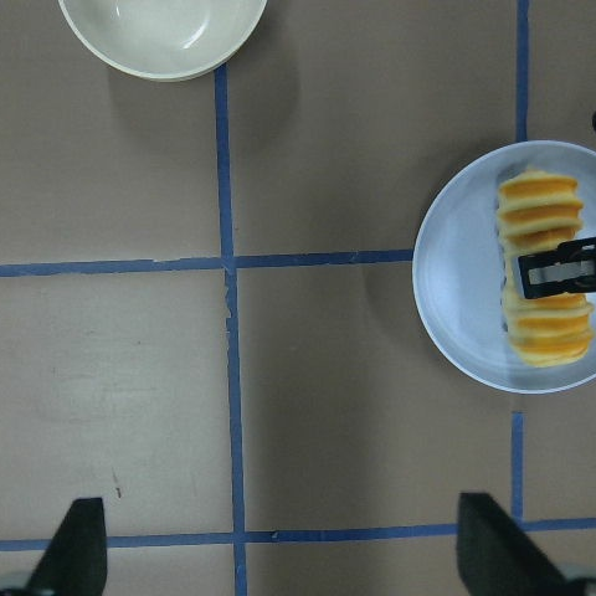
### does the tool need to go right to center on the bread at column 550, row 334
Yes

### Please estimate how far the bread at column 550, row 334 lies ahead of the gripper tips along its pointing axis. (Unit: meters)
0.29

